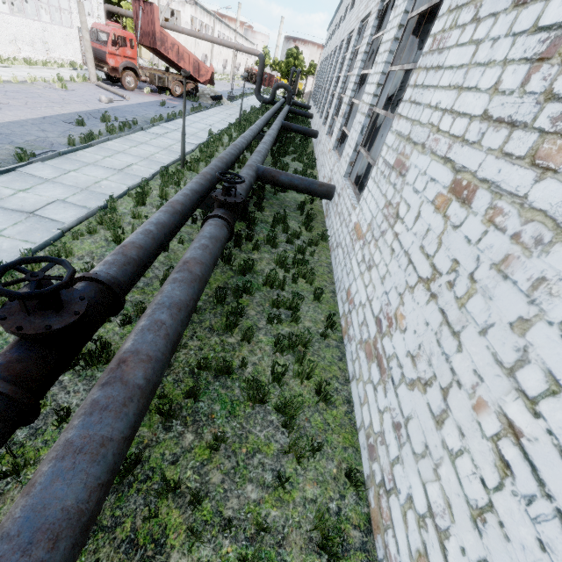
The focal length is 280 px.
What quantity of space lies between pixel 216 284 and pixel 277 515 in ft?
14.1

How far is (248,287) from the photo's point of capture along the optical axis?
6.16m

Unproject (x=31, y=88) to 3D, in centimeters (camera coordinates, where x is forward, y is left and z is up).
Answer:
(1609, 1431, 1104)

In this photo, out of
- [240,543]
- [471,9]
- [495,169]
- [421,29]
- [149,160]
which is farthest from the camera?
[149,160]

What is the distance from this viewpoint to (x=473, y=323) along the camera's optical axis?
103 inches

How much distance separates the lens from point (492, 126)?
9.80ft

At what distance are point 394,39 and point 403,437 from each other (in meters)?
9.28

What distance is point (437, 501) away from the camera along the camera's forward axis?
2.55m

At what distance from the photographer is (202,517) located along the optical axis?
3.12 m

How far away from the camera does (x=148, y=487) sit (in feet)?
10.5

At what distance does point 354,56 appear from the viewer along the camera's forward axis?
47.7 feet

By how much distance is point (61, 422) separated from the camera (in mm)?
3479

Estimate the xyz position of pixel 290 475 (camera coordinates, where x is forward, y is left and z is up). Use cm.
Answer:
(365, -12, -253)

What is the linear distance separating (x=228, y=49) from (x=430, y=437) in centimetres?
9317

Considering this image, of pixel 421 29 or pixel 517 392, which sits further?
pixel 421 29

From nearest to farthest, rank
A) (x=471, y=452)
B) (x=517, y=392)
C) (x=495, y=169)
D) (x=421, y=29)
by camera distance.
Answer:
(x=517, y=392) < (x=471, y=452) < (x=495, y=169) < (x=421, y=29)

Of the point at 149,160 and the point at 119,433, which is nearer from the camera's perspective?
the point at 119,433

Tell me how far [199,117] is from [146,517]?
23918mm

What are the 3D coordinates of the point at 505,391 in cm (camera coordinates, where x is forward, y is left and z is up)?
(217, -173, -85)

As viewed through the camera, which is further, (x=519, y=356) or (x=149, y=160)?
(x=149, y=160)

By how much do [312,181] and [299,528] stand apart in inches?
377

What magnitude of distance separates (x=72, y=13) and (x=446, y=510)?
39.9m

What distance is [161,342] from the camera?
3.32m
